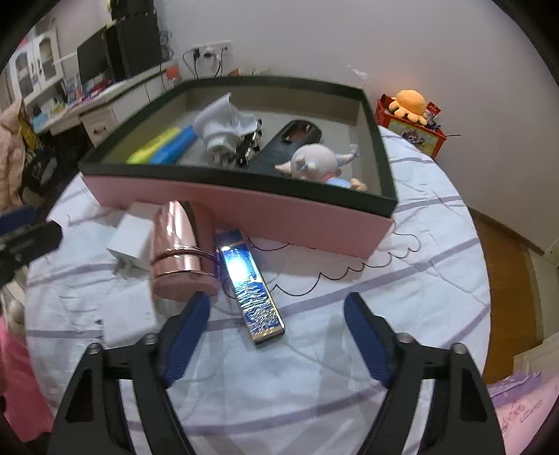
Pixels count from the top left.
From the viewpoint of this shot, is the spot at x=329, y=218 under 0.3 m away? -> Yes
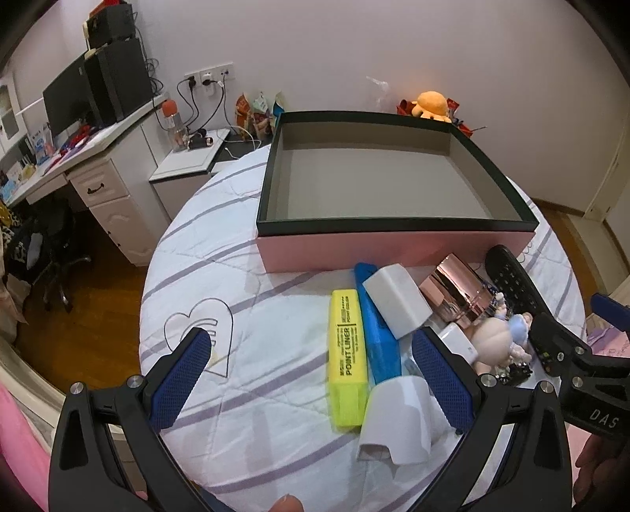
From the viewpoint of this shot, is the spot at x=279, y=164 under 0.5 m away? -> Yes
